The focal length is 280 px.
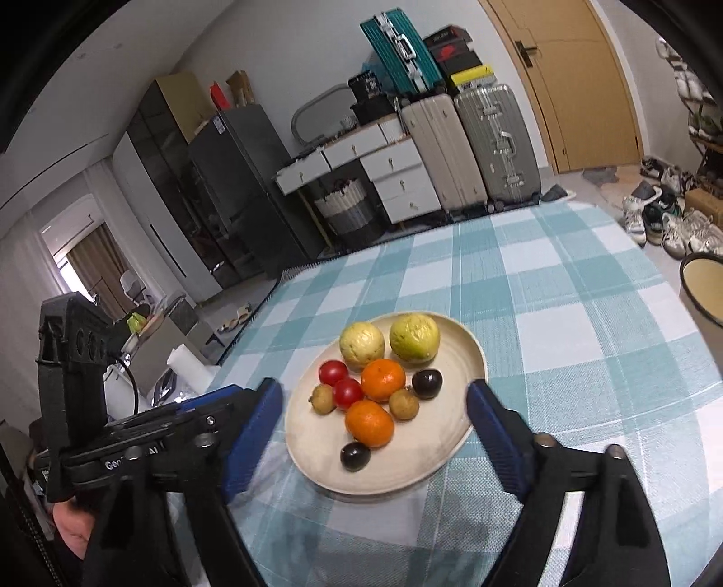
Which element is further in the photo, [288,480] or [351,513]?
[288,480]

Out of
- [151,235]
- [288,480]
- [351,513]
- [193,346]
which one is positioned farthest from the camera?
[151,235]

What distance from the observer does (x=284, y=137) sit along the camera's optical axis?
208.8 cm

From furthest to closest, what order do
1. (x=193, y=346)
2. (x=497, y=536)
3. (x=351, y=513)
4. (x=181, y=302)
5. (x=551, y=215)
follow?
(x=181, y=302) > (x=193, y=346) > (x=551, y=215) > (x=351, y=513) > (x=497, y=536)

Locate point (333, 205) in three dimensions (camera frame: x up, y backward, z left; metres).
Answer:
(0.756, -1.846, 0.292)

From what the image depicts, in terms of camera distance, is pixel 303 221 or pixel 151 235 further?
pixel 151 235

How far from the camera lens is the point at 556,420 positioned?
0.174m

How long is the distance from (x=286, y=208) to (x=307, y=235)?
29.4cm

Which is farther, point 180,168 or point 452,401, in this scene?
point 180,168

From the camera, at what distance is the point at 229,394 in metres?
0.156

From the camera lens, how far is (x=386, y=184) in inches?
67.06

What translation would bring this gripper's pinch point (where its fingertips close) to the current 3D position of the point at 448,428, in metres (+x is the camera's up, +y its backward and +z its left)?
(-0.060, -0.083, -0.060)

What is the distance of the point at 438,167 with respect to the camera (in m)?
1.545

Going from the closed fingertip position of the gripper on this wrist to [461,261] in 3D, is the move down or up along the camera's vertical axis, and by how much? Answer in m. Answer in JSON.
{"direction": "up", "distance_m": 0.114}

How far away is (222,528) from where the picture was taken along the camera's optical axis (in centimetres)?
4.4

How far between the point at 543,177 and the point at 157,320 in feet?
9.254

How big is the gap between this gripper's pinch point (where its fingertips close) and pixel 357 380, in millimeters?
174

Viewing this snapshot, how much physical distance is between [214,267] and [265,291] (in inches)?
44.01

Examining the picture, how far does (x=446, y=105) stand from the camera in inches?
49.52

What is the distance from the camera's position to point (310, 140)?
202.0 cm

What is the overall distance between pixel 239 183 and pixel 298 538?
2357 mm

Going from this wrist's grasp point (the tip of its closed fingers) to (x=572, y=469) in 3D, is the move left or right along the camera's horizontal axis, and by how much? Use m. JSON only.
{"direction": "right", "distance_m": 0.059}

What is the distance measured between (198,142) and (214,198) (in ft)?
1.855

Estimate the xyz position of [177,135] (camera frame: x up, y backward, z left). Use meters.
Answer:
(1.749, -1.780, 1.943)

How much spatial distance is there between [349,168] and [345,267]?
1.771 meters

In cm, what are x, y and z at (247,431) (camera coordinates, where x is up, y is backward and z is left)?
(-4.1, -8.2, 4.4)

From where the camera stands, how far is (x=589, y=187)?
1.405m
